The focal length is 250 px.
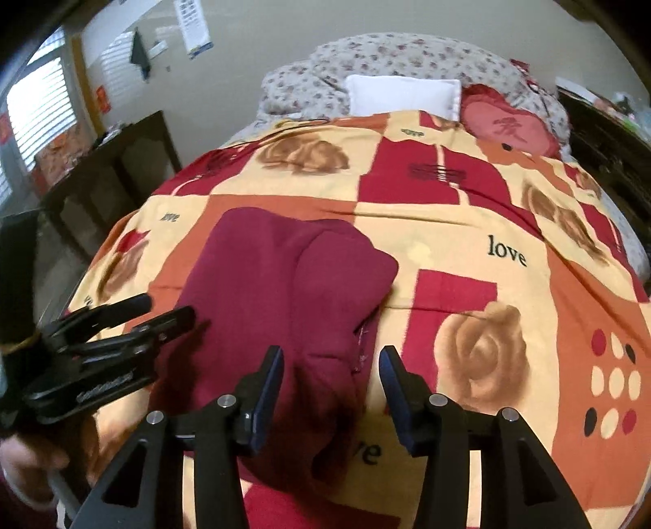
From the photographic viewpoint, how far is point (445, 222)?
0.26 m

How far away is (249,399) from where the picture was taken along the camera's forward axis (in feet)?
0.26

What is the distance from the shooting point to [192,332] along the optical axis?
0.18 metres

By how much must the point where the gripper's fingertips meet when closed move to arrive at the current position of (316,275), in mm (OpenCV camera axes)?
(-9, -46, 70)

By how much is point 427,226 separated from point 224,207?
0.991 feet

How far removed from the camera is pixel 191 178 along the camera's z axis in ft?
1.59

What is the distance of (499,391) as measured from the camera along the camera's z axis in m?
0.17

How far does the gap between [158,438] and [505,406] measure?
235 millimetres

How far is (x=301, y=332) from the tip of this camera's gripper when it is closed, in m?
0.04

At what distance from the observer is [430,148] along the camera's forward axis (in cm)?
43.7

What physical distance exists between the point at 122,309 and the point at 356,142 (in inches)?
19.46

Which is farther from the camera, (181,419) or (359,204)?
(359,204)

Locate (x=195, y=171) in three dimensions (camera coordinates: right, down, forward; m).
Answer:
(-0.334, -0.294, 0.523)

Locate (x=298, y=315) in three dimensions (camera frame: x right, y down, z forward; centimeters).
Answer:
(-2.0, 1.9, 17.7)

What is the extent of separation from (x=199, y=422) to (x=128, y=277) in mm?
373

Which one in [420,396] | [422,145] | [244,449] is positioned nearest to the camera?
[244,449]

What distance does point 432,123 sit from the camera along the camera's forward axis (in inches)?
18.70

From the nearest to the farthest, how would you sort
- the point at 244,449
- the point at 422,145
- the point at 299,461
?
the point at 244,449 < the point at 299,461 < the point at 422,145

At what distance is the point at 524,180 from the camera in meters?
0.34

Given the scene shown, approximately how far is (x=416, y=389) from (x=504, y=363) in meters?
0.16

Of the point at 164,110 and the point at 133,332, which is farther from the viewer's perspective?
the point at 164,110

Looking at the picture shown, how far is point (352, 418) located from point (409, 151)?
0.49 meters

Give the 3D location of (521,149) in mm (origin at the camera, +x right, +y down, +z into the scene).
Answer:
(624, -444, 526)

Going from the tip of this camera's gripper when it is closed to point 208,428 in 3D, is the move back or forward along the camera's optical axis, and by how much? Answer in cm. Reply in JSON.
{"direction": "back", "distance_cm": 6.8}

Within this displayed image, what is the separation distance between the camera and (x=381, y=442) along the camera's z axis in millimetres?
165

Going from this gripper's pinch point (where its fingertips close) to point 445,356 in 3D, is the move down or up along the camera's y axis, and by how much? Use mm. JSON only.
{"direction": "down", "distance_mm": 24}

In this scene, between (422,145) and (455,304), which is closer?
(455,304)
